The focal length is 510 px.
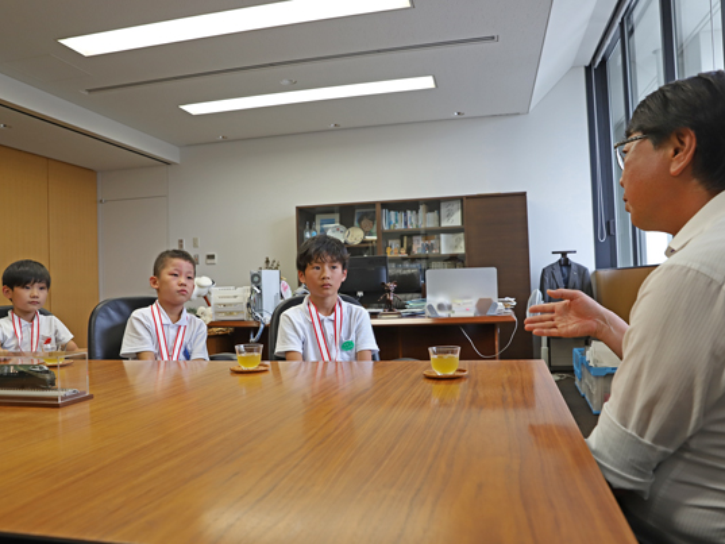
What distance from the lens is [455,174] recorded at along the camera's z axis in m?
5.89

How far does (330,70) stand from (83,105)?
254cm

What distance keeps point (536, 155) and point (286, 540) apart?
5.81 metres

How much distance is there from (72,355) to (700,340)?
130 centimetres

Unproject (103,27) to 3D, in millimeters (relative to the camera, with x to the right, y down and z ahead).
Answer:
(-1789, -1687, 3531)

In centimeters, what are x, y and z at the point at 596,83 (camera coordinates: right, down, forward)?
(250, -202, 540)

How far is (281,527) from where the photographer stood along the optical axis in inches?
20.9

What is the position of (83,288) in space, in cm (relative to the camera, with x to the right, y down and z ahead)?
(-359, 21, 658)

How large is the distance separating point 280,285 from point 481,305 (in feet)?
6.46

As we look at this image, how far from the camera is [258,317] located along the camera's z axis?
4.28 metres

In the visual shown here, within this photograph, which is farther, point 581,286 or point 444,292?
point 581,286

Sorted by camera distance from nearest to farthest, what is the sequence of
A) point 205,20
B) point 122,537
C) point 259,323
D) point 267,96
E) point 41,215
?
point 122,537 → point 205,20 → point 259,323 → point 267,96 → point 41,215

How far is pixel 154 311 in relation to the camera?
2250 millimetres

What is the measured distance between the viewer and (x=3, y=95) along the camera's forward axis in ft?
13.9

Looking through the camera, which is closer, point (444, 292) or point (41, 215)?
point (444, 292)

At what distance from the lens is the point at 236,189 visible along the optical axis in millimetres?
6532

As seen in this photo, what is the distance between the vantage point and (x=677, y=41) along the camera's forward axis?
127 inches

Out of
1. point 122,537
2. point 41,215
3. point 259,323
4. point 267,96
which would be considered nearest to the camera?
point 122,537

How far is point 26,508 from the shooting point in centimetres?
60

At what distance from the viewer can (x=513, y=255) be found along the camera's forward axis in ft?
17.8

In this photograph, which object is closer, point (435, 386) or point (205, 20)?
point (435, 386)

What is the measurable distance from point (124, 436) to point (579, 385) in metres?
3.86

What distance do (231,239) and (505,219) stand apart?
339 cm
